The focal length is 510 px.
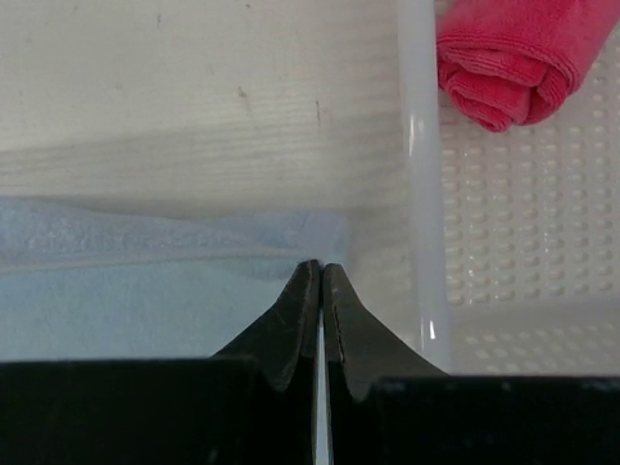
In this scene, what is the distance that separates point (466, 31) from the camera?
0.219m

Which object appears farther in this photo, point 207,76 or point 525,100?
point 207,76

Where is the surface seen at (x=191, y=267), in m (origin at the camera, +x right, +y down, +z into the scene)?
(-0.063, 0.019, 0.274)

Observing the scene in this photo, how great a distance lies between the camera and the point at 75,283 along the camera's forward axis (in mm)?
272

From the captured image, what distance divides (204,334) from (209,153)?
0.098 m

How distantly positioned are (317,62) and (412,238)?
13.7 centimetres

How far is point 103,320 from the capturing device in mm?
274

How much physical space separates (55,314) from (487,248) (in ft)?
0.797

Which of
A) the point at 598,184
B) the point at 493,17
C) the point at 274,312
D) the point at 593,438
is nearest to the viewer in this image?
the point at 593,438

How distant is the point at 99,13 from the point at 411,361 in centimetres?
26.2

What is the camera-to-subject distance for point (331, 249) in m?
0.284

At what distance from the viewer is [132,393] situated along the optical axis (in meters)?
0.034

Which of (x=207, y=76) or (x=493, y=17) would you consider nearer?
(x=493, y=17)

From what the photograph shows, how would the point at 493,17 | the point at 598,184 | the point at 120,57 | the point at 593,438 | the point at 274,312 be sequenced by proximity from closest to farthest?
the point at 593,438 < the point at 274,312 < the point at 493,17 < the point at 120,57 < the point at 598,184

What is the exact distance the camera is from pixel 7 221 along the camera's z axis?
0.878ft

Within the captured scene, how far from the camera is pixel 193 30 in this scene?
27.0 cm

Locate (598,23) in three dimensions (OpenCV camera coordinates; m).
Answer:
(0.124, -0.089, 0.207)

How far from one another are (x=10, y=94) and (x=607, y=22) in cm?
29.3

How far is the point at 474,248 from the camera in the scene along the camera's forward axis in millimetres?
293

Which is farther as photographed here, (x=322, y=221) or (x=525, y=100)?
(x=322, y=221)

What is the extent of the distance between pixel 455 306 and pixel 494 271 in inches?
1.23

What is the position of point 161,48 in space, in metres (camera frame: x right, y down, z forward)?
(-0.080, -0.099, 0.270)

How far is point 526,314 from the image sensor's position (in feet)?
0.987
